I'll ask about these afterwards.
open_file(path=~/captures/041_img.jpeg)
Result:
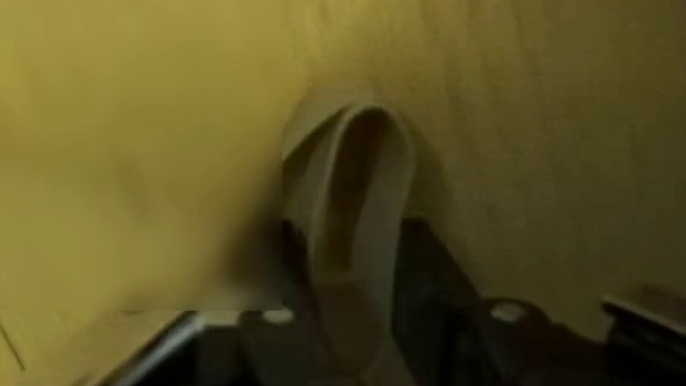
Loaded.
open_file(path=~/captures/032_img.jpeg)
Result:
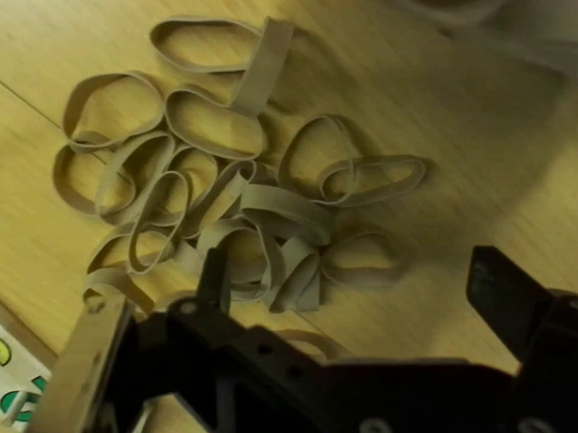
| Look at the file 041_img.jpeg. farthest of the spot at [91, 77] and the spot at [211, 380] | The spot at [91, 77]. |
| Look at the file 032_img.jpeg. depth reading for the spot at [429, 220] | 248 millimetres. |
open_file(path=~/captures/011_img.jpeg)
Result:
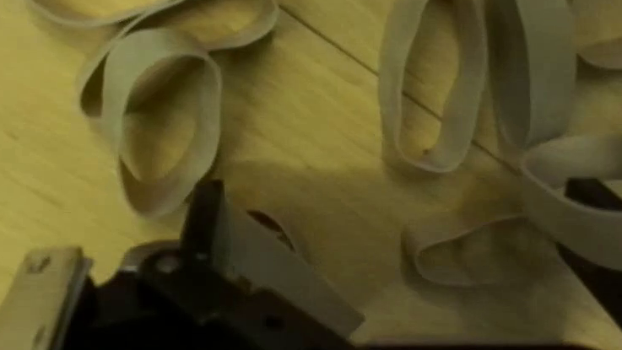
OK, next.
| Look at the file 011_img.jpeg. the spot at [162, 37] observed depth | 146 millimetres. |
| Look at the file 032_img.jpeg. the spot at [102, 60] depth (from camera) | 203 millimetres. |
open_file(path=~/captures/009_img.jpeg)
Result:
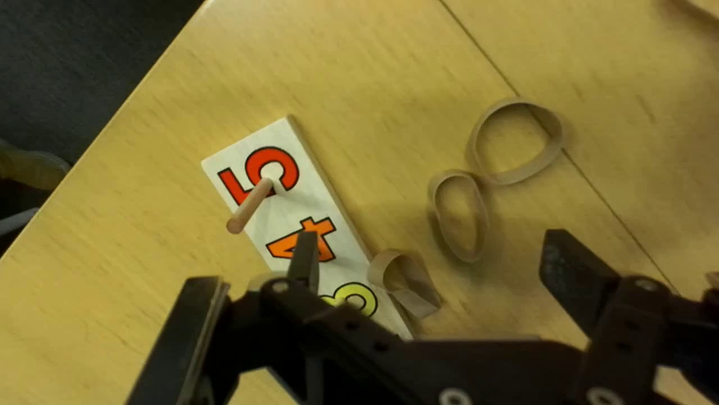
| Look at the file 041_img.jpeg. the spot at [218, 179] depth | 176 millimetres. |
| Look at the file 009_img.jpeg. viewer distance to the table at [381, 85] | 201 millimetres. |
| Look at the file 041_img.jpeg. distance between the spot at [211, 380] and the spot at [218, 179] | 65 millimetres. |
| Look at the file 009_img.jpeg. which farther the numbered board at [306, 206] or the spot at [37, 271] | The spot at [37, 271]. |
